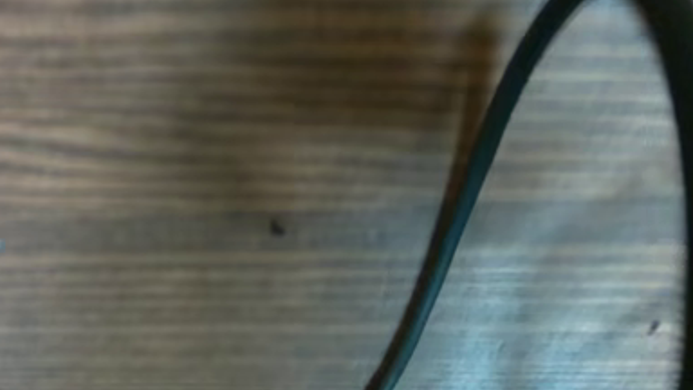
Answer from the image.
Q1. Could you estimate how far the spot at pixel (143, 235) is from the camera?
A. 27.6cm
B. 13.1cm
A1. B.

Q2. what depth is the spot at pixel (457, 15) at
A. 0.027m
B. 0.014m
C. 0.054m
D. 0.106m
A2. D.

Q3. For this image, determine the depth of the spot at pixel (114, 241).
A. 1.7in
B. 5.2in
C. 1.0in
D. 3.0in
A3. B.

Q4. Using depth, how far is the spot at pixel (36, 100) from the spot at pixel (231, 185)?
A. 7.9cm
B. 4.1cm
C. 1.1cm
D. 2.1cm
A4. B.

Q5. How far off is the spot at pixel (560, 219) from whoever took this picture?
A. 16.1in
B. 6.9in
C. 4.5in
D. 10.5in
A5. C.

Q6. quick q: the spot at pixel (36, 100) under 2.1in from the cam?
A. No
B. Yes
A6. A.

